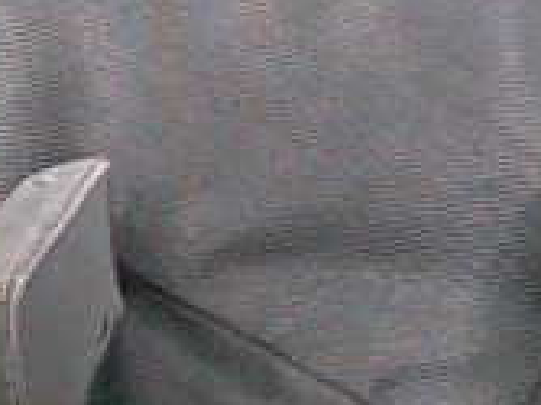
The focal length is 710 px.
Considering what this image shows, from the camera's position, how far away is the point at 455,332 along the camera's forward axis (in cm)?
11.4

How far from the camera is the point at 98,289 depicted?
3.79 inches

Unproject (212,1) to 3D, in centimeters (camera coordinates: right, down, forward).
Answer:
(-1.2, -4.1, 14.1)

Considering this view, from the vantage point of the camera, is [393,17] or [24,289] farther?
[393,17]

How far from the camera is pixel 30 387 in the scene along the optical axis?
76 mm

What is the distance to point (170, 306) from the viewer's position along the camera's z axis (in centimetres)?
12.6

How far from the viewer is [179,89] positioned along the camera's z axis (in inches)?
5.36

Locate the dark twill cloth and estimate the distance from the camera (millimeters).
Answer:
[322,30], 135 millimeters

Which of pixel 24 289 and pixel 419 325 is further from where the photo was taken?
pixel 419 325

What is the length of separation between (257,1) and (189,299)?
60 millimetres

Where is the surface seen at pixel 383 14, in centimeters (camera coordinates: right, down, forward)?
(2.2, -3.6, 13.4)

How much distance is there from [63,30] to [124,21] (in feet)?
0.04

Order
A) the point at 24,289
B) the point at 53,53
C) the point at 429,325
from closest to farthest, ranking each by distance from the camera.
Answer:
the point at 24,289
the point at 429,325
the point at 53,53

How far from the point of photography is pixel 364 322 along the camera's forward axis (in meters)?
0.12

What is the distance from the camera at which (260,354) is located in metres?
0.12

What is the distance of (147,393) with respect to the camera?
0.381ft

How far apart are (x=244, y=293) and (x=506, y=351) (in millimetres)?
44

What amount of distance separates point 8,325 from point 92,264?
2.3 centimetres
